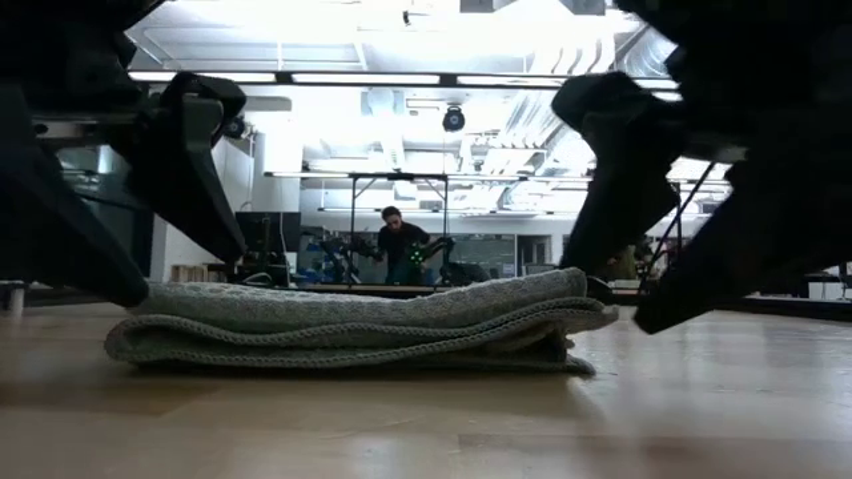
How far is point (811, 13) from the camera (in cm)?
13.6
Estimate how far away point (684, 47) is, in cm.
17.7
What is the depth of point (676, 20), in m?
0.162
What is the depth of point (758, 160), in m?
0.137
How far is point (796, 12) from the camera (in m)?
0.134
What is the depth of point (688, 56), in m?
0.178
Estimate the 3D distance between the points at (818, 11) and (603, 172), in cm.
8.5
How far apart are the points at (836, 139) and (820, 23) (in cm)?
4.8
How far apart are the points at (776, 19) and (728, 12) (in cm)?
1.4
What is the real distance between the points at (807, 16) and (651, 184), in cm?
8.1
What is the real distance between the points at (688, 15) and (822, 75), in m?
0.046
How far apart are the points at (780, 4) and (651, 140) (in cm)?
7.4
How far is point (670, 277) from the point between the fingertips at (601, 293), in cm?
3.1
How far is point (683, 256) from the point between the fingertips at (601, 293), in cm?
3.6
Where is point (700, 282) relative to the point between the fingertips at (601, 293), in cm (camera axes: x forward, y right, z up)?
-2.8, 2.3, 0.7
